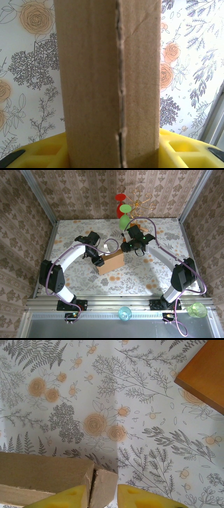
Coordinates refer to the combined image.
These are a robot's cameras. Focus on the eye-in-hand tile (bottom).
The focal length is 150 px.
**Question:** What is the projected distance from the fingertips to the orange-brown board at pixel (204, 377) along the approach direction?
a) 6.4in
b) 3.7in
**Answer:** a)

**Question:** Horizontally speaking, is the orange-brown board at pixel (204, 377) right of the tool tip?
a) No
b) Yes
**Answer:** b)

